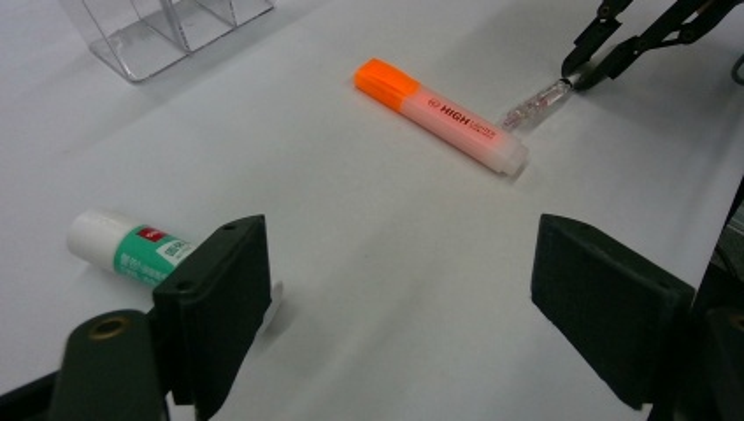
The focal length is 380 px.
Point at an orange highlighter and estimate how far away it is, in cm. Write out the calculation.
Pixel: (383, 83)
Edges: (360, 66), (522, 164)
Size in the image = √((522 − 360)² + (164 − 66)²) = 189 px
Physical size ≈ 12.2 cm
Depth = focal length × physical size / size in the image = 380 × 12.2 / 189 = 24.5 cm
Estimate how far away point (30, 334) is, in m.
0.167
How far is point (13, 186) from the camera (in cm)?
20.3
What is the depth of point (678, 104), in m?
0.278
